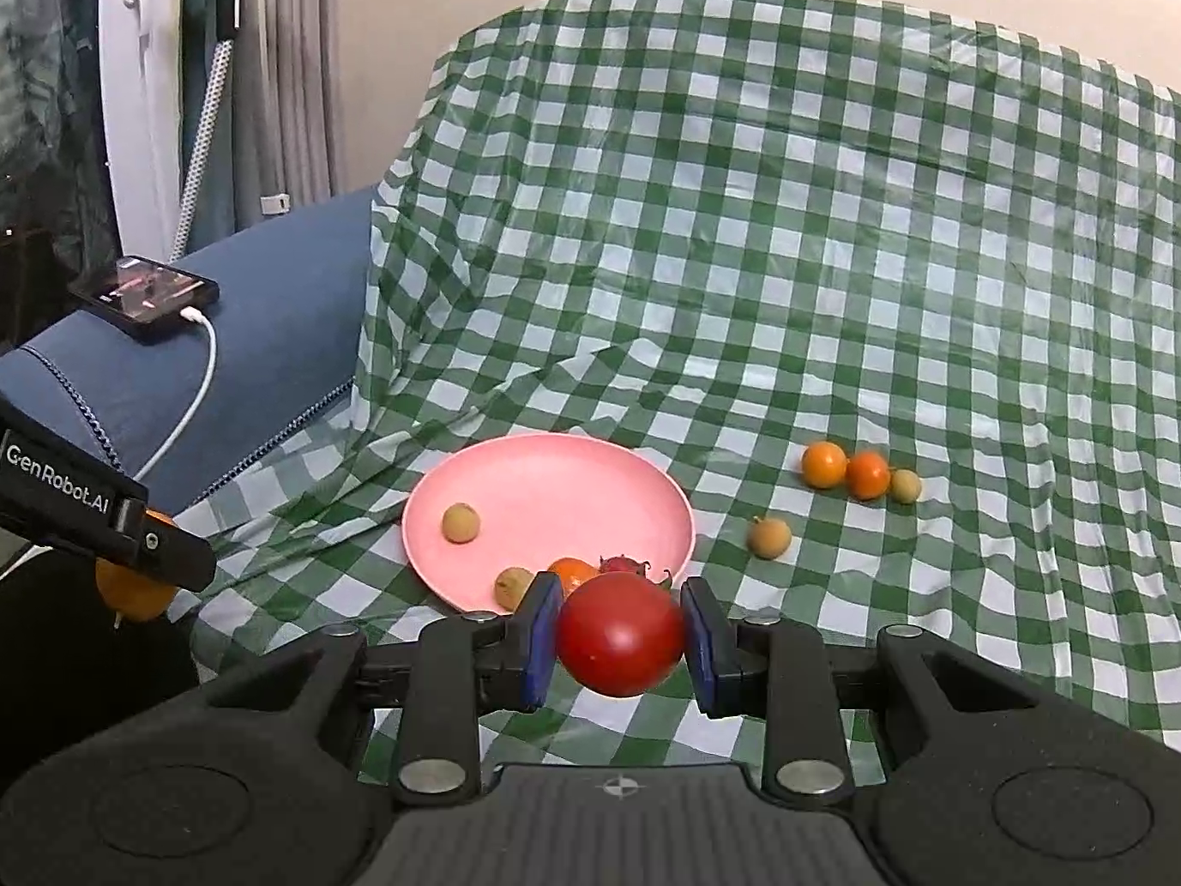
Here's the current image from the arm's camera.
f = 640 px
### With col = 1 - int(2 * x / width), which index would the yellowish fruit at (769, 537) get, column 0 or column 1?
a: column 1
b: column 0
b

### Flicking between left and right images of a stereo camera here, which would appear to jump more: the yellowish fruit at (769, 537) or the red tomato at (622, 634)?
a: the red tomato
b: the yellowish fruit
a

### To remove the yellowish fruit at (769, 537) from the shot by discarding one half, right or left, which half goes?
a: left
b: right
b

